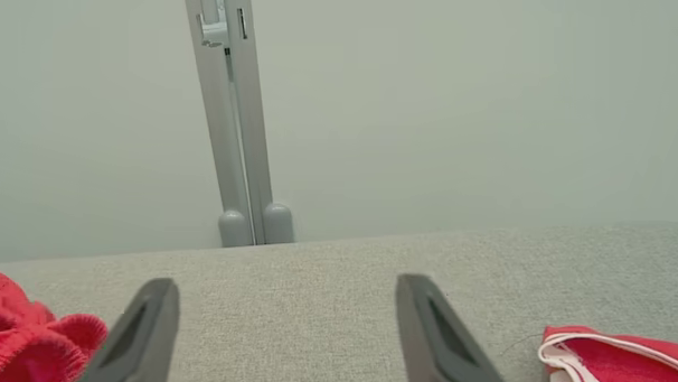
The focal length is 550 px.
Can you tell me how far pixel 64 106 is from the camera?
0.645 metres

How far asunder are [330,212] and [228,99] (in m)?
0.194

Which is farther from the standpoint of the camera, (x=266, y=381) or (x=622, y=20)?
(x=622, y=20)

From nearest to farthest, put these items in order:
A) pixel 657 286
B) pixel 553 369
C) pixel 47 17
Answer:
pixel 553 369 → pixel 657 286 → pixel 47 17

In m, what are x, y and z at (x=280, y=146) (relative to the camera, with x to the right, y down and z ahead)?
(-0.074, -0.055, 0.690)

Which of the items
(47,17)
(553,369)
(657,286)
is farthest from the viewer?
(47,17)

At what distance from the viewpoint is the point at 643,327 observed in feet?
1.104

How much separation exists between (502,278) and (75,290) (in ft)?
0.992

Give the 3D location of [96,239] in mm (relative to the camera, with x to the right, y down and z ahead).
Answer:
(-336, 65, 726)

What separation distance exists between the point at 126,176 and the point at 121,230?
0.269ft

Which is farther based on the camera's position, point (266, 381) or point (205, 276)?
point (205, 276)

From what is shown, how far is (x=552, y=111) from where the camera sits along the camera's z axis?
661mm

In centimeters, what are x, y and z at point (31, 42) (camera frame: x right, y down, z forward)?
(-35.2, -17.3, 60.8)

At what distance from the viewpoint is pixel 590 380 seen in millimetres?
264

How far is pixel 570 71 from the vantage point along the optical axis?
2.106ft

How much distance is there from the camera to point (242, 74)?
64.7cm

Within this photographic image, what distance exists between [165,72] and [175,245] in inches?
9.43

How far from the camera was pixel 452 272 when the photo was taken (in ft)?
1.291

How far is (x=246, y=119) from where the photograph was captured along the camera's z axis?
670 millimetres

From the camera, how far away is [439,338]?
0.093 m

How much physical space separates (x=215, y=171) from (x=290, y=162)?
0.099 meters

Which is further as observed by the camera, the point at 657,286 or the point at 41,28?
the point at 41,28

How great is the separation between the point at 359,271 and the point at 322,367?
0.349 feet
